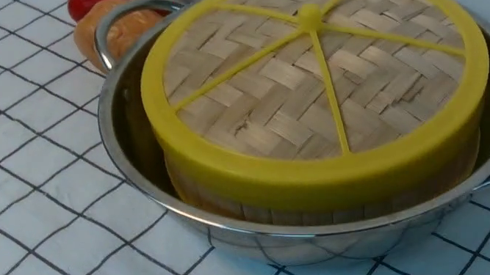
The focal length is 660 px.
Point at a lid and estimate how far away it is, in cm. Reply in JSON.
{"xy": [316, 72], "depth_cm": 38.9}
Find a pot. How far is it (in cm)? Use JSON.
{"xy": [361, 240], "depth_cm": 36.6}
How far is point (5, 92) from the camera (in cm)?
56.1
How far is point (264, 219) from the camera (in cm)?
37.4
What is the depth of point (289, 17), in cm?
42.1
